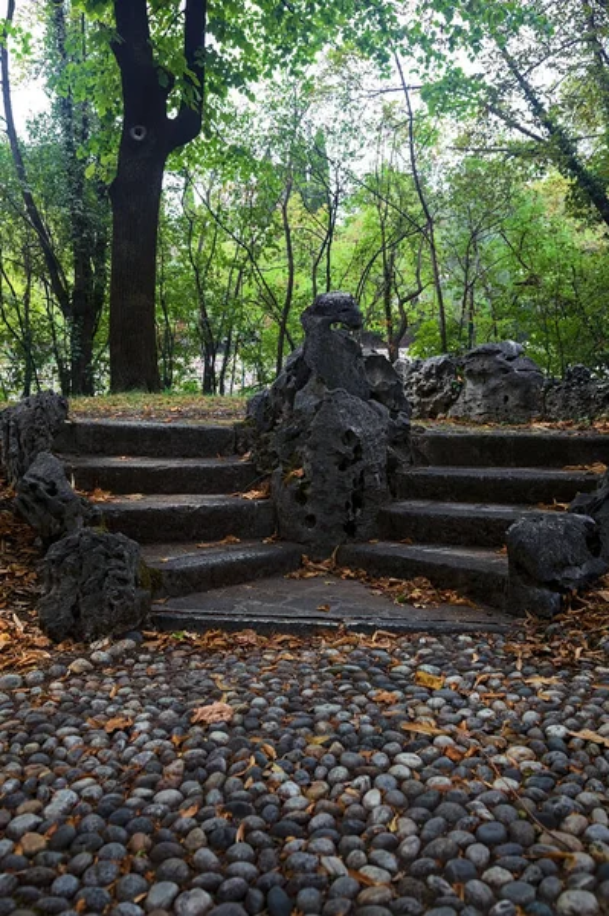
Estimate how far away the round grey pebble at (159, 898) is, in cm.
156.7
